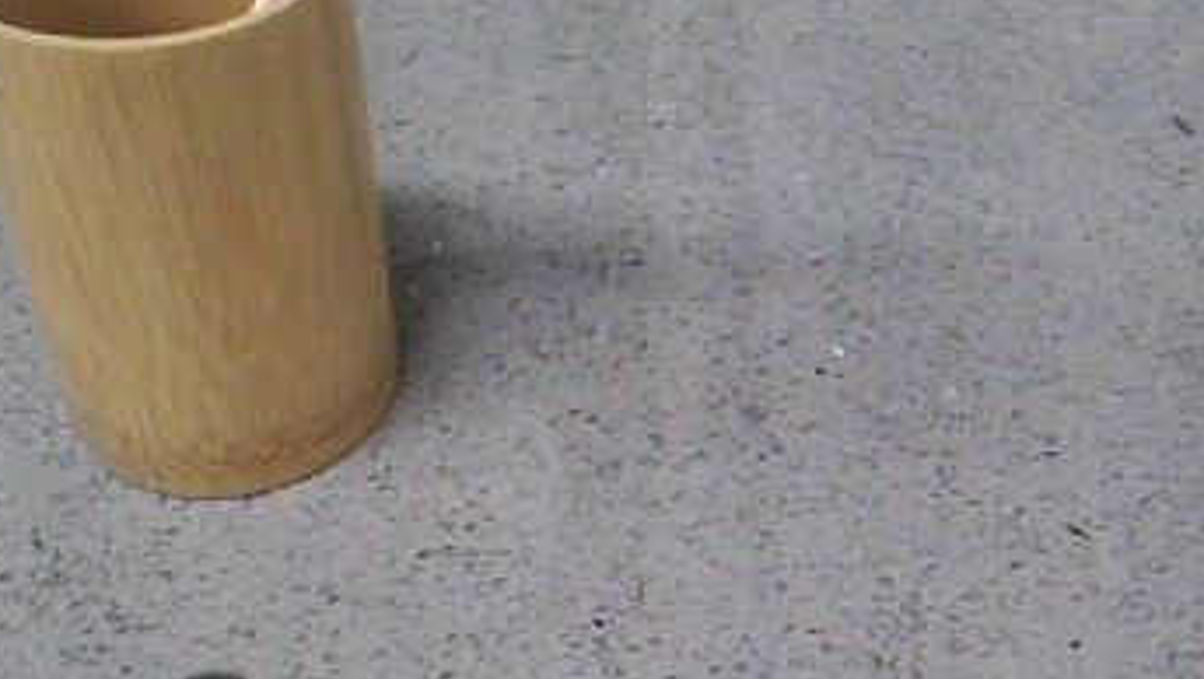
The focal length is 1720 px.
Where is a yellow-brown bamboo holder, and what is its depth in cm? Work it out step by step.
Position in the image: (173, 134)
Opposite edges: (4, 220), (362, 99)
Span in the image = √((362 − 4)² + (220 − 99)²) = 378 px
Actual span ≈ 7.6 cm
Depth = focal length × actual span / span in the image = 1720 × 7.6 / 378 = 34.6 cm
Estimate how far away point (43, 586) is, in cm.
38.6
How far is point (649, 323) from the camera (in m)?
0.460
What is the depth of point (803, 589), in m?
0.397
